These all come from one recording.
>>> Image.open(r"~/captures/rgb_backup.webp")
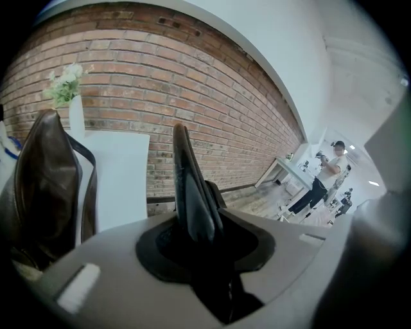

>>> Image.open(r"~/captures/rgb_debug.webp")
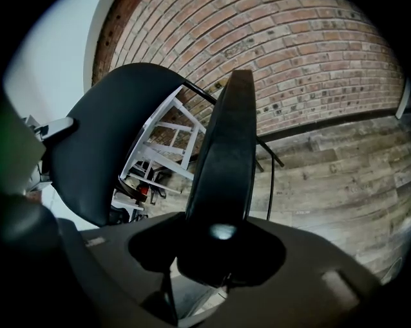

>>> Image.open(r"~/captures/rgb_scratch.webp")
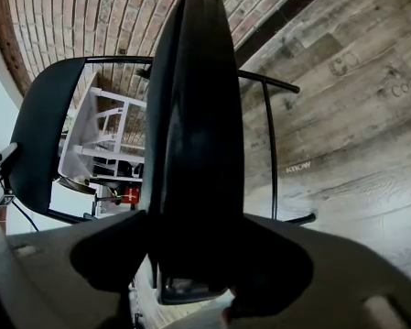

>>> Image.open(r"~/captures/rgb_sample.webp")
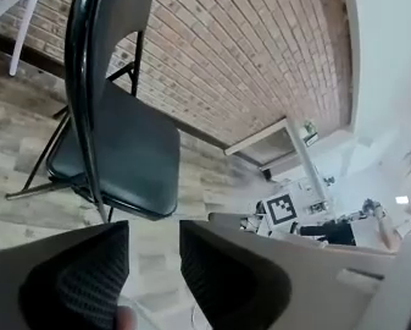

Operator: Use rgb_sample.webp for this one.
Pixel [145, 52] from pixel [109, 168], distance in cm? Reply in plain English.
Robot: Pixel [145, 52] and pixel [109, 168] are 69.3 centimeters apart.
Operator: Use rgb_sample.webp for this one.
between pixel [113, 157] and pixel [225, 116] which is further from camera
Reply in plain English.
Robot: Depth comparison of pixel [113, 157] and pixel [225, 116]: the farther is pixel [225, 116].
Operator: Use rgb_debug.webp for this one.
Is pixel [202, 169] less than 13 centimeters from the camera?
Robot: yes
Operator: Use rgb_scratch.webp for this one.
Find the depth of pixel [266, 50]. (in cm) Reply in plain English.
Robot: Pixel [266, 50] appears at a camera distance of 51.2 centimeters.
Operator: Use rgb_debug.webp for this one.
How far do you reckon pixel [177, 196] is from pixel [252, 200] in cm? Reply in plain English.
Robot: The distance from pixel [177, 196] to pixel [252, 200] is 93.0 centimeters.
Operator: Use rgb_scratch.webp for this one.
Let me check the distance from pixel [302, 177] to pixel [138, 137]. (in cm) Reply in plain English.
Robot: The real-world distance between pixel [302, 177] and pixel [138, 137] is approximately 143.6 centimeters.
